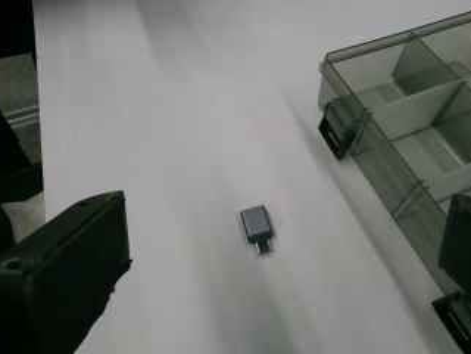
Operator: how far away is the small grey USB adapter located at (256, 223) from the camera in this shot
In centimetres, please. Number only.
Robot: 17.9
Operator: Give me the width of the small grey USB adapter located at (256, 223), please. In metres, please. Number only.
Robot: 0.015
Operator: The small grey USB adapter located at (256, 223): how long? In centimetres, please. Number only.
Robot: 2.5
